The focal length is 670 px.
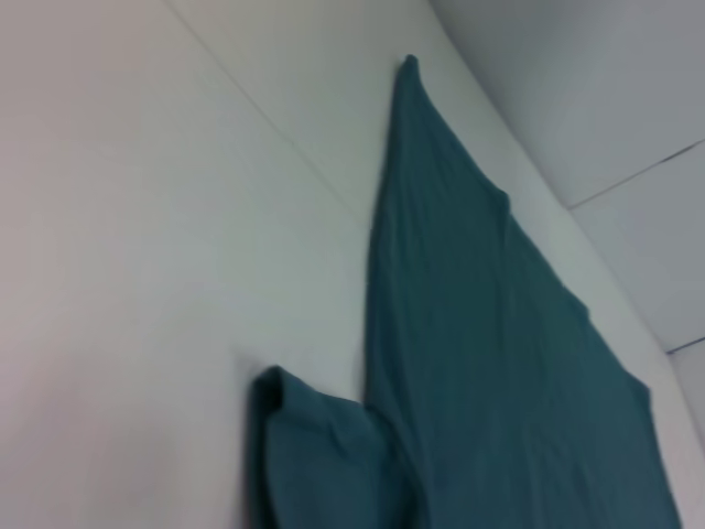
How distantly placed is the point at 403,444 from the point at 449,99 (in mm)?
527

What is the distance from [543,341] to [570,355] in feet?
0.22

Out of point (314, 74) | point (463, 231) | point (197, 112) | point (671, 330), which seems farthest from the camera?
point (671, 330)

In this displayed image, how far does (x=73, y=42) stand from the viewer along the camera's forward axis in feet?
0.86

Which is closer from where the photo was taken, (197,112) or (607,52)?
(197,112)

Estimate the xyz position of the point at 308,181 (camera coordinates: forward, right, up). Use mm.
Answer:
(376, -21, 49)

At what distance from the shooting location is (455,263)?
20.12 inches

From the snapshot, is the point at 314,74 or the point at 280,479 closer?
the point at 280,479

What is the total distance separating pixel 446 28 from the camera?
91.7 cm

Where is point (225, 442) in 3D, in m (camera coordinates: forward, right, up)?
(0.230, -0.041, -0.059)

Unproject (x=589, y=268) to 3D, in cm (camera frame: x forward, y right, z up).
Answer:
(99.3, 35.9, 0.1)

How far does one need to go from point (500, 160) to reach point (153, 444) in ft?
2.29

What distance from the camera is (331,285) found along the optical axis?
0.34m

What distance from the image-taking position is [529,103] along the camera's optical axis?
0.97 metres

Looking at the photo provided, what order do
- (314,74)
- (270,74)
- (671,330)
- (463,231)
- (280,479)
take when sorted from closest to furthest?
1. (280,479)
2. (270,74)
3. (314,74)
4. (463,231)
5. (671,330)

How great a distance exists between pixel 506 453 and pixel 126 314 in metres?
0.28

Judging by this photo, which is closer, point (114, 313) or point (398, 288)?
point (114, 313)

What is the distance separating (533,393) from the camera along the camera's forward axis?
522 millimetres

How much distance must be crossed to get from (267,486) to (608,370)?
61.5cm

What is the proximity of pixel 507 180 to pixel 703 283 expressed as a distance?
0.54 meters

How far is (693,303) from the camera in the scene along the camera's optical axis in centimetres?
116.2

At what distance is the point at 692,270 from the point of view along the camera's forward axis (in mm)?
1120

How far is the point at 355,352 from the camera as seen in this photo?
1.084 feet
